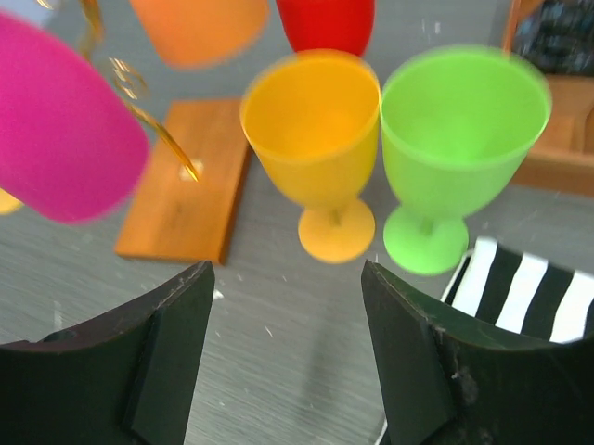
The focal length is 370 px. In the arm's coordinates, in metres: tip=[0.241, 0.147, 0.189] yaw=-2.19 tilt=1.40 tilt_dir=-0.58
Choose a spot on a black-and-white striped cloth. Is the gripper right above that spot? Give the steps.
Black-and-white striped cloth: pixel (518, 292)
Going straight down, the gripper lands at: (336, 354)
Error right in the image ≈ 0.146 m
Error up in the image ≈ 0.036 m
Image right, in the arm's axes = (cos(yaw), sin(yaw)) = (cos(-2.19), sin(-2.19)) = (-0.580, -0.814)
Image up, in the arm's axes = (-sin(yaw), cos(yaw)) = (0.814, -0.580)
Move = error right × image right + error up × image up = 0.146 × (-0.580, -0.814) + 0.036 × (0.814, -0.580) = (-0.055, -0.140) m
Goal = tip + move = (0.241, 0.147) + (-0.055, -0.140) = (0.186, 0.007) m
Length of the move = √((-0.055)² + (-0.140)²) = 0.150 m
Lined up (within 0.02 m)? 0.150 ≥ 0.02, so no
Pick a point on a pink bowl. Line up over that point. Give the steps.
Pink bowl: pixel (75, 148)
Going straight down, the gripper lands at: (336, 354)
Error right in the image ≈ -0.103 m
Error up in the image ≈ 0.063 m
Image right, in the arm's axes = (cos(yaw), sin(yaw)) = (cos(-2.19), sin(-2.19)) = (-0.580, -0.814)
Image up, in the arm's axes = (-sin(yaw), cos(yaw)) = (0.814, -0.580)
Move = error right × image right + error up × image up = -0.103 × (-0.580, -0.814) + 0.063 × (0.814, -0.580) = (0.111, 0.047) m
Goal = tip + move = (0.241, 0.147) + (0.111, 0.047) = (0.352, 0.194) m
Length of the move = √(0.111² + 0.047²) = 0.121 m
Lined up already (within 0.02 m)? 0.121 ≥ 0.02, so no
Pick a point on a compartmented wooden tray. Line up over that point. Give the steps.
Compartmented wooden tray: pixel (560, 162)
Going straight down, the gripper lands at: (336, 354)
Error right in the image ≈ 0.198 m
Error up in the image ≈ 0.134 m
Image right, in the arm's axes = (cos(yaw), sin(yaw)) = (cos(-2.19), sin(-2.19)) = (-0.580, -0.814)
Image up, in the arm's axes = (-sin(yaw), cos(yaw)) = (0.814, -0.580)
Move = error right × image right + error up × image up = 0.198 × (-0.580, -0.814) + 0.134 × (0.814, -0.580) = (-0.006, -0.239) m
Goal = tip + move = (0.241, 0.147) + (-0.006, -0.239) = (0.235, -0.092) m
Length of the move = √((-0.006)² + (-0.239)²) = 0.239 m
Lined up already (within 0.02 m)? 0.239 ≥ 0.02, so no
